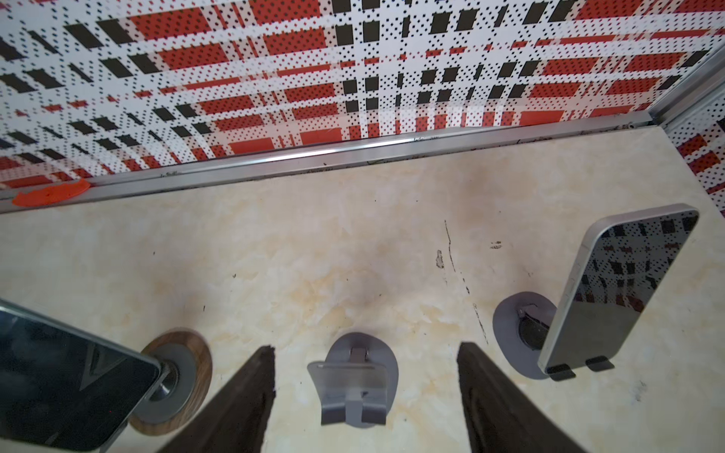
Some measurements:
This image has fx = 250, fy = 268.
- What's the depth to the surface at (258, 326)? In m, please.
= 0.303
- In this photo, does the surface at (442, 102) lie less than 0.18 m from the point the shot was taken from? (yes/no)
= No.
- Is the surface at (615, 420) out past 0.18 m from the camera? (yes/no)
= Yes.
